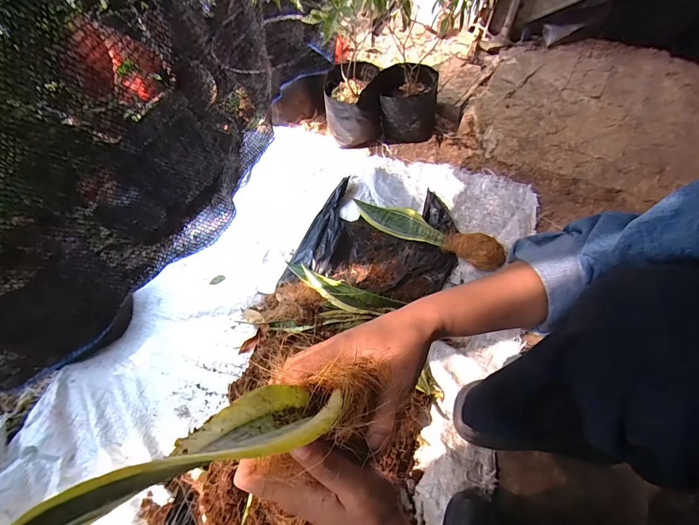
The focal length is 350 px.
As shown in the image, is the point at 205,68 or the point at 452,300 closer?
the point at 452,300

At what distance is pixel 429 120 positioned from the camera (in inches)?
38.56

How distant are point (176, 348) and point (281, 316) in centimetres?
22.7

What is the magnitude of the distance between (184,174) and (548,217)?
798 millimetres

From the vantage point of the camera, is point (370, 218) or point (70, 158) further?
point (370, 218)

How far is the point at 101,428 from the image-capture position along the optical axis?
0.635 metres

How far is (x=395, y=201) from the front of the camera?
0.908 metres

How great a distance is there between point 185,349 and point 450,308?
0.606 m

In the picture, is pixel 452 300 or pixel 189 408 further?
pixel 189 408

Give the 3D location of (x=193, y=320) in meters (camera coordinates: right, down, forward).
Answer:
(-0.335, 0.124, 0.744)

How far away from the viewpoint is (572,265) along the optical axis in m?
0.348

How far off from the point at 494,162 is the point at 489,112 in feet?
0.576

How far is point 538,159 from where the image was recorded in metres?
0.894

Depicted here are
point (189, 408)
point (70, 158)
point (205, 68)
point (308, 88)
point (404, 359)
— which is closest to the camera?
point (404, 359)

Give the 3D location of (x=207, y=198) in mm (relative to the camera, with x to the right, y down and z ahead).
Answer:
(-209, -94, 512)

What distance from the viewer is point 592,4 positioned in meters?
1.011

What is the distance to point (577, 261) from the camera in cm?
34.8

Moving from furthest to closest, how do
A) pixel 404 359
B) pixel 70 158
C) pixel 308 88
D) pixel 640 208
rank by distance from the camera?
pixel 308 88, pixel 640 208, pixel 70 158, pixel 404 359

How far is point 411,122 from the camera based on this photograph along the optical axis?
3.161ft

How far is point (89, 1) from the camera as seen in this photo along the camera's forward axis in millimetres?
328

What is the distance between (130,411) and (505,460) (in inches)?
27.15

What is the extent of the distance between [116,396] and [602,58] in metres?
1.589

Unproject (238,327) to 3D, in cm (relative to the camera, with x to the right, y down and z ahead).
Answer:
(-23.3, 13.6, 72.7)
